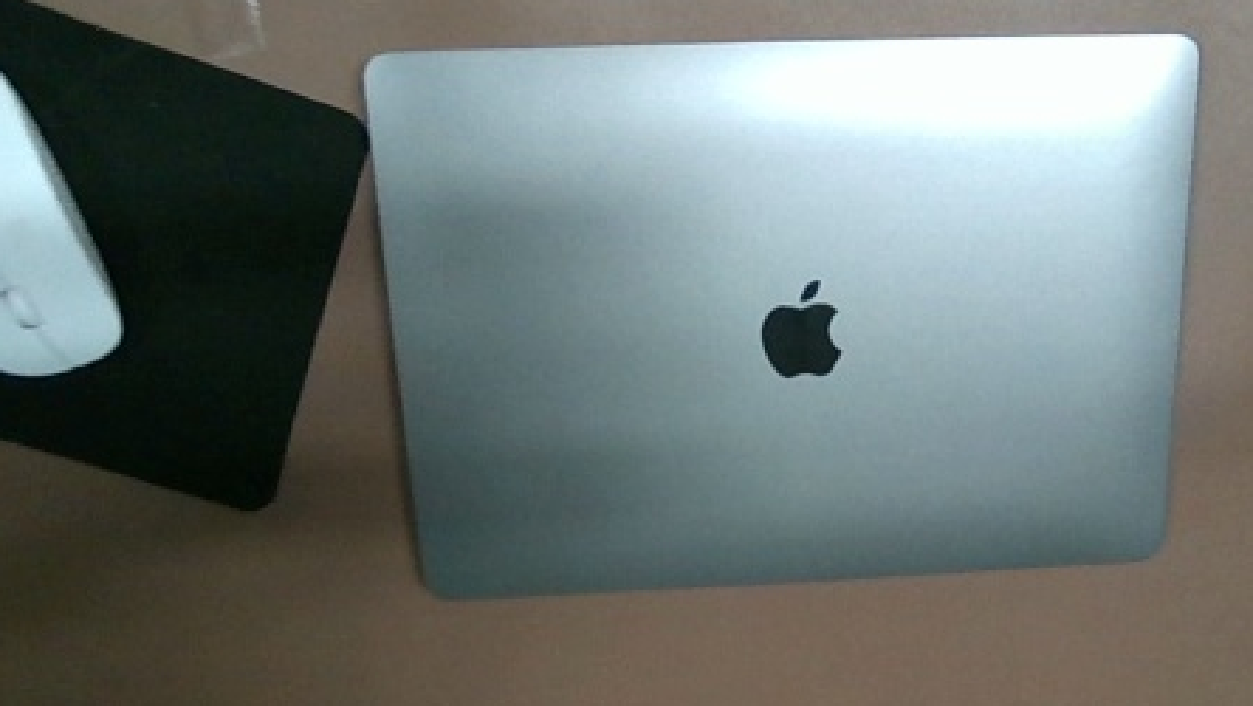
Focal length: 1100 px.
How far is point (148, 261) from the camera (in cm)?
39.9
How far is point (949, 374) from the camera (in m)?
0.427
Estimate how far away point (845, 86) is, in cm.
39.6
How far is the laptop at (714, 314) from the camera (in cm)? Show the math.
Real span ≈ 30.1 cm
Opposite edges: (394, 327), (1181, 297)
Span in the image = sqrt((1181 - 394)^2 + (327 - 297)^2) = 788 px
Depth = focal length * real span / span in the image = 1100 * 30.1 / 788 = 42.0 cm
